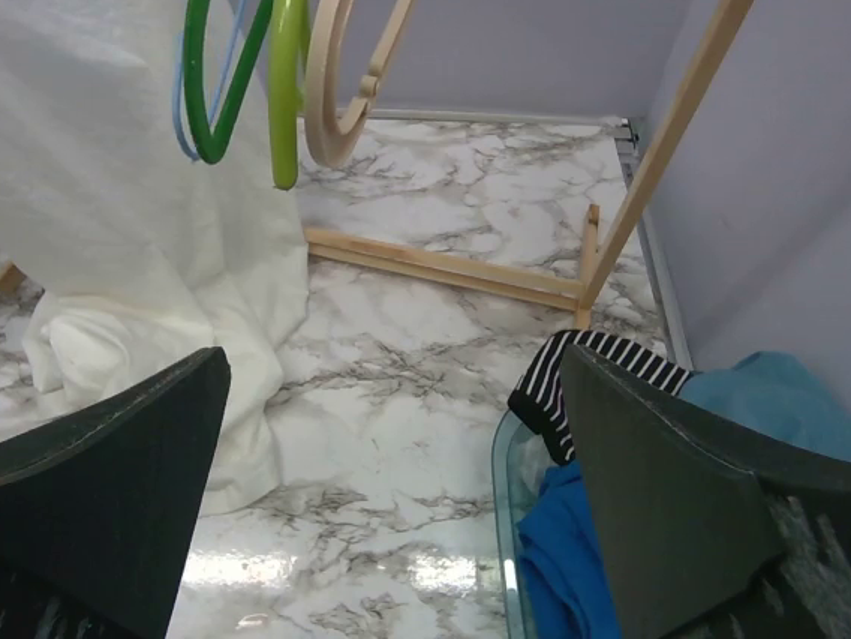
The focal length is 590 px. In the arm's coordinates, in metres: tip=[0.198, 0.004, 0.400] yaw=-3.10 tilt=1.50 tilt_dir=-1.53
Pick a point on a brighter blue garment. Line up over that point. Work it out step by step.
Brighter blue garment: pixel (559, 560)
Going straight down, the gripper lands at: (403, 595)
Offset right in the picture ≈ 0.116 m
Offset up in the picture ≈ 0.016 m
Picture right, in the arm's axes = (cos(yaw), sin(yaw)) = (cos(-3.10), sin(-3.10)) = (-0.999, -0.042)
Picture up, in the arm's axes = (-sin(yaw), cos(yaw)) = (0.042, -0.999)
Move = offset right · picture right + offset up · picture up = 0.116 · (-0.999, -0.042) + 0.016 · (0.042, -0.999) = (-0.115, -0.021) m
Target = tip + move = (0.198, 0.004) + (-0.115, -0.021) = (0.083, -0.017) m
Length of the move = √((-0.115)² + (-0.021)²) = 0.117 m
Lined up already (within 0.02 m)? 0.117 ≥ 0.02, so no
